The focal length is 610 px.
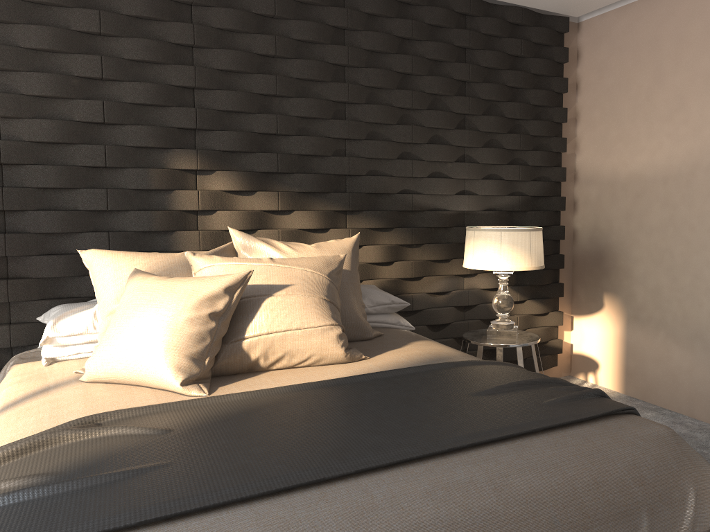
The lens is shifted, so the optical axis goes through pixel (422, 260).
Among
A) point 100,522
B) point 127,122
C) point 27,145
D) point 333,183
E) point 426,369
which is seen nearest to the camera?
point 100,522

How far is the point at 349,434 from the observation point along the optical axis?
1.56 m

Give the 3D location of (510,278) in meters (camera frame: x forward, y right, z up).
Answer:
(4.05, 0.59, -0.12)

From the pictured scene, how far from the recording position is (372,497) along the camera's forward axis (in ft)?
4.35

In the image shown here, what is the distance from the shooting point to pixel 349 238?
292 centimetres

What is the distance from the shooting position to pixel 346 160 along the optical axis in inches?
133

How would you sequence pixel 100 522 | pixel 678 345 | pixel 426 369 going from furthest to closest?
pixel 678 345 > pixel 426 369 > pixel 100 522

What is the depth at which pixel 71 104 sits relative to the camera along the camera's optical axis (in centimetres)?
273

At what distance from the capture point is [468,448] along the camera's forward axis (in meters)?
1.56

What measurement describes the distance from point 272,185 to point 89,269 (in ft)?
3.42

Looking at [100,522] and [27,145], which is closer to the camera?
[100,522]

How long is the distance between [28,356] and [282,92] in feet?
5.56

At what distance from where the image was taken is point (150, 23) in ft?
9.42

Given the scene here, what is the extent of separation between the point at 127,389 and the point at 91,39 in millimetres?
1704

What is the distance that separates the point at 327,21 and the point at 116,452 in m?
2.54

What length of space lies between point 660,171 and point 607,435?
240 cm

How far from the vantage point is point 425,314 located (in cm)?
371

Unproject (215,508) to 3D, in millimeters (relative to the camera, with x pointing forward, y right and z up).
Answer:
(1257, -425, -512)

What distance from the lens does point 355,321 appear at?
2.66 metres

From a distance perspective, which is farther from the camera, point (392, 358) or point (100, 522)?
point (392, 358)

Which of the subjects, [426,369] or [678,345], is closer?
[426,369]

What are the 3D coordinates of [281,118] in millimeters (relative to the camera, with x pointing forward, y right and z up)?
(3177, -730, 736)

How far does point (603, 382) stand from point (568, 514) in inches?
113
